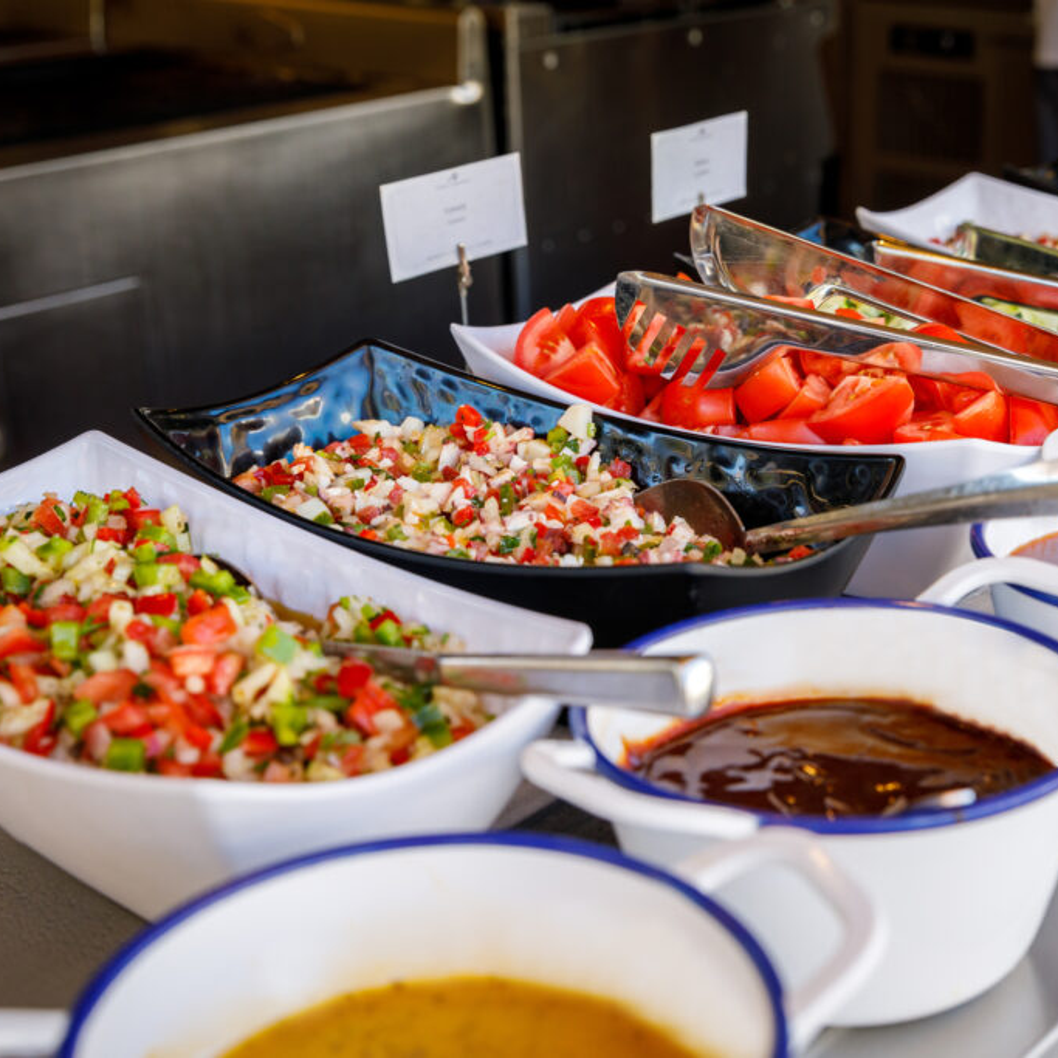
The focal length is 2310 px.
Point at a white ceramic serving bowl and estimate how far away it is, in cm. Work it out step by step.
Pixel: (919, 473)
Edges: (453, 335), (961, 530)
Size in pixels = sqrt((961 - 453)**2 + (530 - 335)**2) = 544 px
Actual size ~ 25.5 cm
Distance = focal length * actual size / size in pixels = 2310 * 25.5 / 544 = 108.3 cm
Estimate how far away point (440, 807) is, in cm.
84.5
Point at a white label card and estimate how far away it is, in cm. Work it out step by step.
Pixel: (454, 216)
Edges: (386, 242), (522, 189)
Size in pixels = sqrt((522 - 386)**2 + (242 - 189)**2) = 146 px
Actual size ~ 8.3 cm
Distance = focal length * actual size / size in pixels = 2310 * 8.3 / 146 = 131.3 cm
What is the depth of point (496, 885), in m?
0.774
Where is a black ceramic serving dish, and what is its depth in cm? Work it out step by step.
Pixel: (632, 443)
Edges: (138, 411), (862, 550)
Size in pixels = sqrt((862 - 138)**2 + (550 - 411)**2) = 737 px
Actual size ~ 34.4 cm
Distance = focal length * actual size / size in pixels = 2310 * 34.4 / 737 = 107.8 cm
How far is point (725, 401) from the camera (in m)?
1.182
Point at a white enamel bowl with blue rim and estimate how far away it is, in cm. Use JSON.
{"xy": [910, 855], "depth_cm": 78.1}
